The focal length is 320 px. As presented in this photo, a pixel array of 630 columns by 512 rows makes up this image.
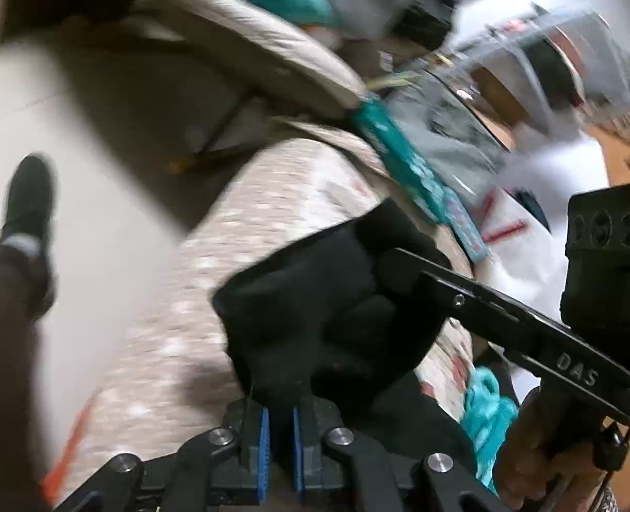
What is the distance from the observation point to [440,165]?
0.830 m

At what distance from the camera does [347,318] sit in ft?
0.456

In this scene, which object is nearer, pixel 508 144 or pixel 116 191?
pixel 116 191

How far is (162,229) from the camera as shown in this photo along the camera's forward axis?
0.623 meters

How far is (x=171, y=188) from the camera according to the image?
0.695 meters

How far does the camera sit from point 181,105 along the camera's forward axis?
86.3 centimetres

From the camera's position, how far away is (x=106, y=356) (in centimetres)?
41.0

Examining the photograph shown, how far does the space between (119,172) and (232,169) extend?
1.226ft

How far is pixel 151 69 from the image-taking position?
823 mm

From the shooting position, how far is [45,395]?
0.969 ft

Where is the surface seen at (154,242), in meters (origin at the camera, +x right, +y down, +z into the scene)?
(-0.326, -0.034, 0.592)

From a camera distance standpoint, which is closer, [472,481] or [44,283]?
[472,481]

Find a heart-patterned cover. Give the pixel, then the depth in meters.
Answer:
(161, 335), 0.209 meters

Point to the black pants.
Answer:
(311, 314)

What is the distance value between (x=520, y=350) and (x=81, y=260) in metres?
0.592

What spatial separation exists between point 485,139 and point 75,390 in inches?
46.39

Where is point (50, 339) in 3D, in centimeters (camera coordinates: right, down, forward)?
(-39.6, 11.5, 34.2)

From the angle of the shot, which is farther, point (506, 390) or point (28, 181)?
point (506, 390)

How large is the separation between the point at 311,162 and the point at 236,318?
39.8cm
